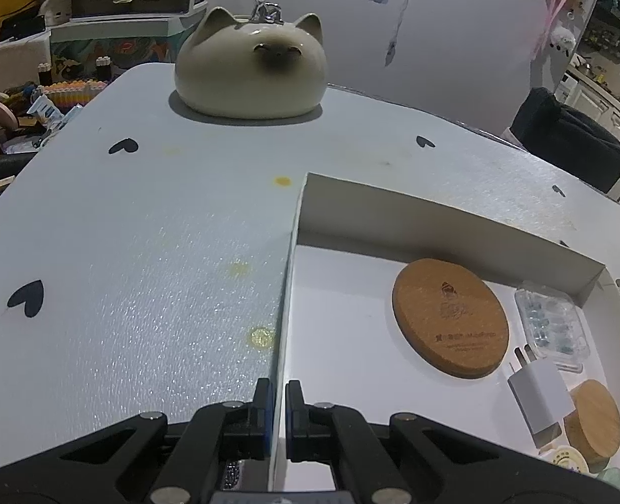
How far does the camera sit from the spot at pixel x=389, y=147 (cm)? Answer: 42.0
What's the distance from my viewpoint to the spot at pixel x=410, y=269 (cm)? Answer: 26.9
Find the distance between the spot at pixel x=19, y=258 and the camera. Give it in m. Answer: 0.208
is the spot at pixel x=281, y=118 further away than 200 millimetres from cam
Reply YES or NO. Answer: YES.
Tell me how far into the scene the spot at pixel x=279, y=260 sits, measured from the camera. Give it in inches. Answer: 10.2
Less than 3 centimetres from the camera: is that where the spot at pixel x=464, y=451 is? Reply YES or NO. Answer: NO.
